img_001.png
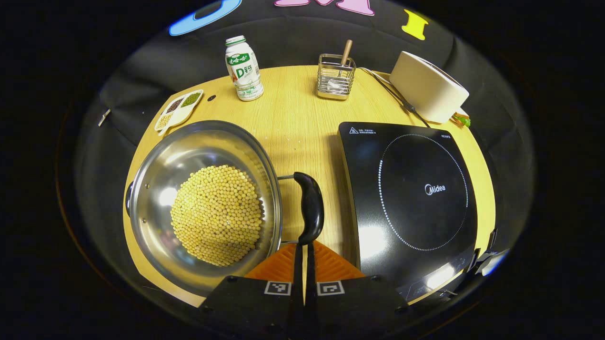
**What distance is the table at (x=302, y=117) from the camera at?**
Approximately 289 mm

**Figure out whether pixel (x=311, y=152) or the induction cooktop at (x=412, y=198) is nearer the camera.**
The induction cooktop at (x=412, y=198)

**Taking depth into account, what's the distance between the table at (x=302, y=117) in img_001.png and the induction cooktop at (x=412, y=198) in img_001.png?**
Approximately 251 mm

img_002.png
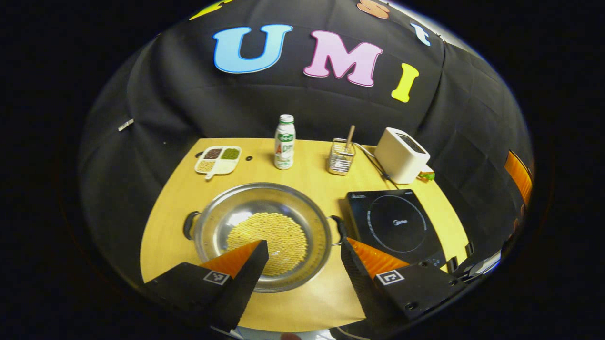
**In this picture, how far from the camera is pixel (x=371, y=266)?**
Approximately 80 mm

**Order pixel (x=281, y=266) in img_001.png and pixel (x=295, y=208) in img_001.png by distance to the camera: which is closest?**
Pixel (x=281, y=266) in img_001.png

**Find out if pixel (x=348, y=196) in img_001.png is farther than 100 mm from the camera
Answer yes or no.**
Yes

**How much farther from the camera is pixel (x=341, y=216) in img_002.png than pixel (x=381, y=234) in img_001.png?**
257 mm

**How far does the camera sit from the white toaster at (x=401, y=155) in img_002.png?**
Approximately 464 mm

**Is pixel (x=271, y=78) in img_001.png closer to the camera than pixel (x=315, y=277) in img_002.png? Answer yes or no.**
No

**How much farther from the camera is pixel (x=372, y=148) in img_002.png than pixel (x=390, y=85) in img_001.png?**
379 mm

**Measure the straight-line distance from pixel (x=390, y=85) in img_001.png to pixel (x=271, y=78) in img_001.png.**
Approximately 365 mm

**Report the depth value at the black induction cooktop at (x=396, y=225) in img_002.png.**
Approximately 309 mm

